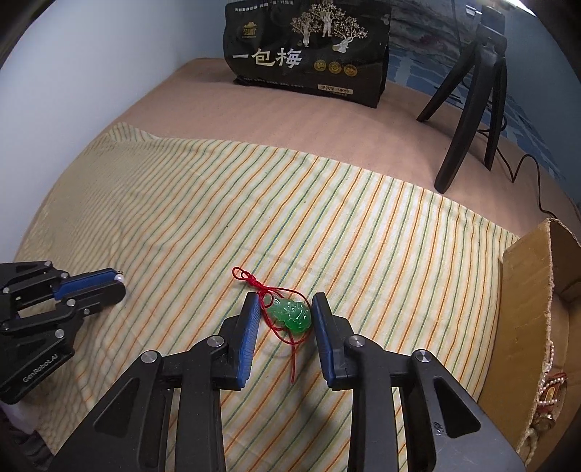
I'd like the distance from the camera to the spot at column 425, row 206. about 150 mm
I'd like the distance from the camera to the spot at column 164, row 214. about 165 mm
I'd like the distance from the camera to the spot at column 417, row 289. about 122 mm
